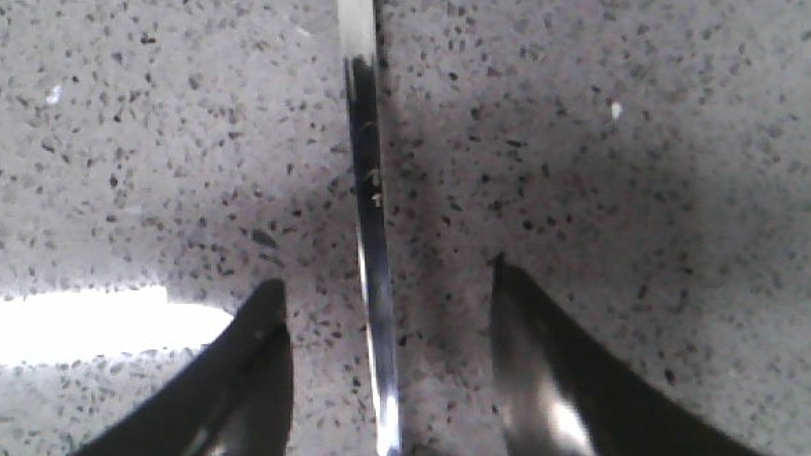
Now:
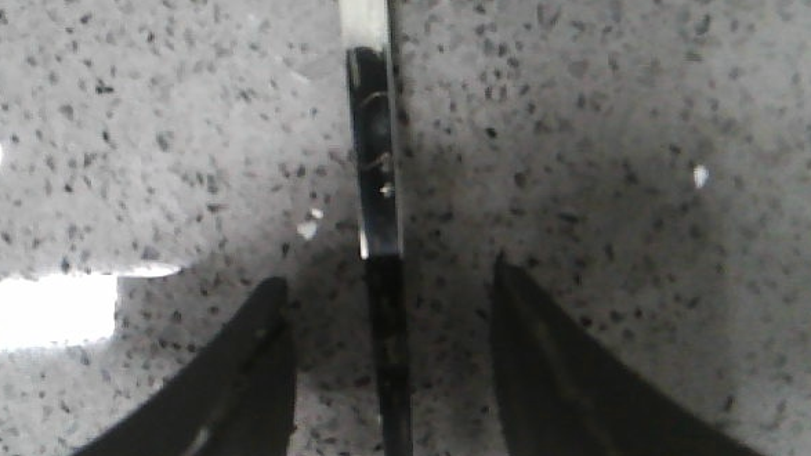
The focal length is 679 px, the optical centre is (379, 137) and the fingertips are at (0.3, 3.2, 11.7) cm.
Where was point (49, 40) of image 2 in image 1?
[104, 1]
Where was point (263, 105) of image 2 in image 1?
[273, 53]
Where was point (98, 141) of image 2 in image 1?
[142, 81]
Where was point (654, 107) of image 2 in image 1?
[579, 55]
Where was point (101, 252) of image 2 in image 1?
[143, 170]
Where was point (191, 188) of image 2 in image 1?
[215, 119]
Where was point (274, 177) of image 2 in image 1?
[281, 111]
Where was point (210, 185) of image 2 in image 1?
[230, 117]
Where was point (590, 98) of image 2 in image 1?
[529, 49]
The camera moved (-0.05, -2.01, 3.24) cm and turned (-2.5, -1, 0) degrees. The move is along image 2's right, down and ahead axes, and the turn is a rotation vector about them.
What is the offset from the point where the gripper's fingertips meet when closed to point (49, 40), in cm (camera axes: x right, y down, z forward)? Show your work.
Match in image 1: (104, 1)
Lens distortion: small
Corrected for the turn = (104, 1) rotated by (2.5, 1, 0) degrees = (115, -29)
Disparity in y = -29 − 40 = -69 px
Pixels from centre = -29 − 137 = -166 px
Depth = (focal length × move down − pixels from centre × move ahead) ÷ disparity = (679 × (-2.01) − (-166) × 3.24) ÷ (-69) = (-1364.79 − (-537.84)) ÷ (-69) = -826.95 ÷ (-69) = 12.0 cm
Right of the camera = (x − centre x) × depth ÷ focal length = (49 − 379) × 12.0 ÷ 679 = -5.8 cm
Down from the camera = (y − centre y) × depth ÷ focal length = (40 − 137) × 12.0 ÷ 679 = -1.7 cm
From the fingertips = (right, down, depth) − fingertips = (-5.8, -1.7, 12.0) − (0.3, 3.2, 11.7) = (-6.1, -4.9, 0.3) cm
Is that point where the fingertips would close? no
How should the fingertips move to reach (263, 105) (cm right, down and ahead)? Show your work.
Match in image 1: (273, 53)
Lens distortion: small
Corrected for the turn = (273, 53) rotated by (2.5, 1, 0) degrees = (284, 23)
Disparity in y = 23 − 105 = -82 px
Pixels from centre = 23 − 137 = -114 px
Depth = (focal length × move down − pixels from centre × move ahead) ÷ disparity = (679 × (-2.01) − (-114) × 3.24) ÷ (-82) = (-1364.79 − (-369.36)) ÷ (-82) = -995.43 ÷ (-82) = 12.1 cm
Right of the camera = (x − centre x) × depth ÷ focal length = (263 − 379) × 12.1 ÷ 679 = -2.1 cm
Down from the camera = (y − centre y) × depth ÷ focal length = (105 − 137) × 12.1 ÷ 679 = -0.6 cm
From the fingertips = (right, down, depth) − fingertips = (-2.1, -0.6, 12.1) − (0.3, 3.2, 11.7) = (-2.4, -3.8, 0.4) cm
Is that point where the fingertips would close? no
